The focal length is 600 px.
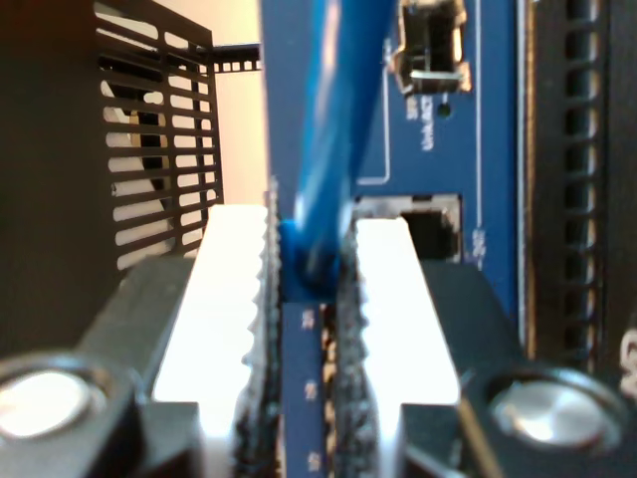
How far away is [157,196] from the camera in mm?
418

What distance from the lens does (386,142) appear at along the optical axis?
0.114 m

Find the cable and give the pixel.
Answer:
[332,149]

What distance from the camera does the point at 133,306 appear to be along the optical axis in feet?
0.269

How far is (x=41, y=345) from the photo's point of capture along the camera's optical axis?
0.967 ft

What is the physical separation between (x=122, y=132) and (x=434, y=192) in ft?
0.993

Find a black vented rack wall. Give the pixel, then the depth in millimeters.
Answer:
[160,130], 425 millimeters

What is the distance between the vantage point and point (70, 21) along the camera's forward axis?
0.322 m

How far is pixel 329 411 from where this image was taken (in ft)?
0.416

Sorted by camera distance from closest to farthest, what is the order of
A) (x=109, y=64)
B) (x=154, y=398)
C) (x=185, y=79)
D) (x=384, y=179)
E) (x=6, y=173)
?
1. (x=154, y=398)
2. (x=384, y=179)
3. (x=6, y=173)
4. (x=109, y=64)
5. (x=185, y=79)

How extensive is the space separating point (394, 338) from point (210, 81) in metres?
0.488

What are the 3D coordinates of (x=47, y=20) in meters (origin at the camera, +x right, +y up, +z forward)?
(-0.139, 0.108, 0.304)

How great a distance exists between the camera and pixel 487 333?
0.078m

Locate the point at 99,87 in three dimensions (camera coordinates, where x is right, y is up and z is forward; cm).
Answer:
(-12.9, 8.5, 34.7)

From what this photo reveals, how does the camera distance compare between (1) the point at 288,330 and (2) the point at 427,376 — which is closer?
(2) the point at 427,376

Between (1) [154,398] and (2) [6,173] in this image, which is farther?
(2) [6,173]

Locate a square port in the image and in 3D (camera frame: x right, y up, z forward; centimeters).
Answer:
(433, 229), at (2.1, 0.1, 11.6)

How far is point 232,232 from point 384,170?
33 mm

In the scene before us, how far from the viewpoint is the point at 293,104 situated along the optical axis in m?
0.116
